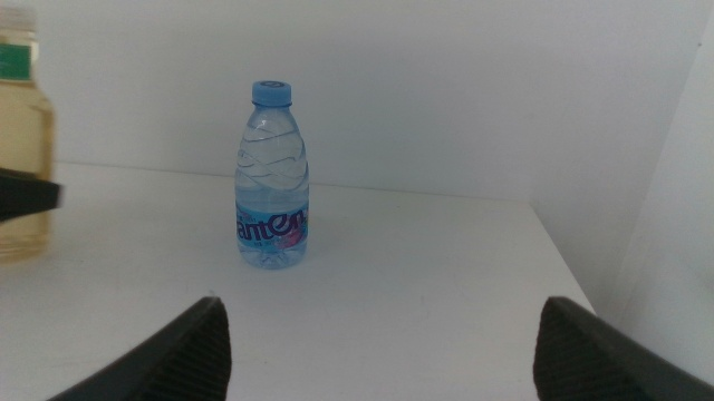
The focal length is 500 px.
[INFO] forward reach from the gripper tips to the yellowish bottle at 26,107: 307 millimeters
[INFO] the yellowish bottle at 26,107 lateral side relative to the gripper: Left
